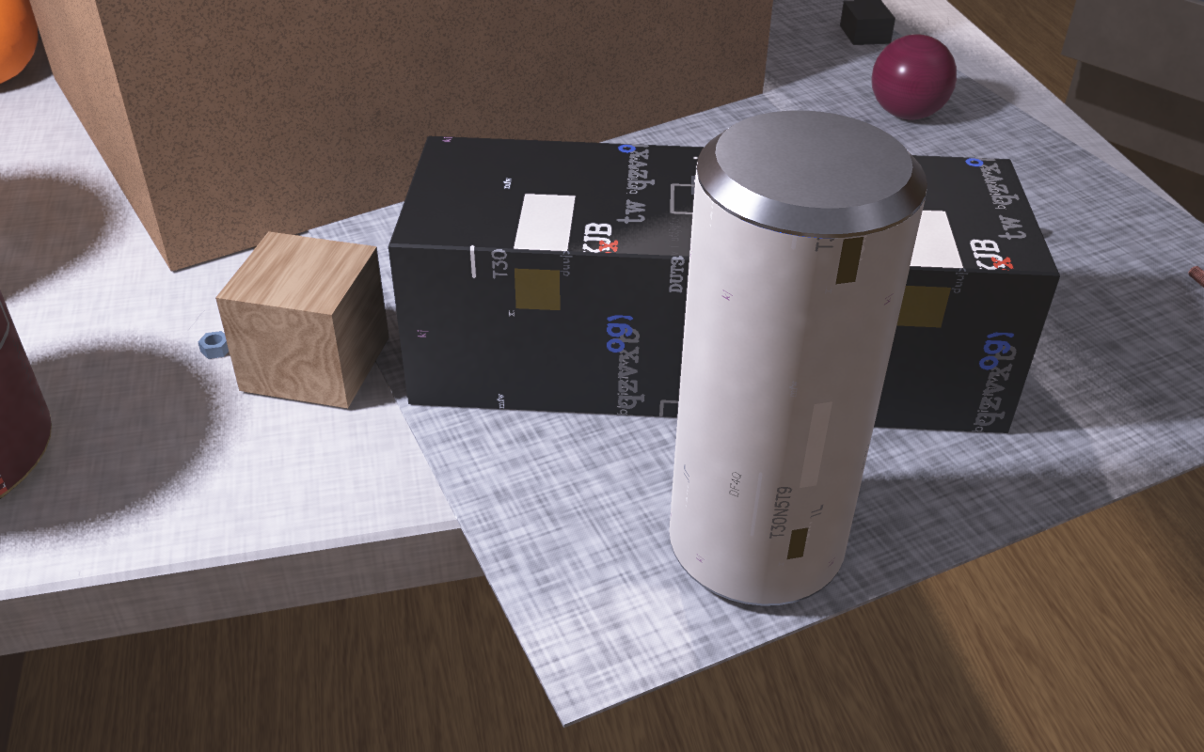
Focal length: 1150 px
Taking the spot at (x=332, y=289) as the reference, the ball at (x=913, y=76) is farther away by 6 inches.
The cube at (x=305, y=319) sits 15 inches from the camera.
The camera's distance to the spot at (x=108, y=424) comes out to 15 inches.
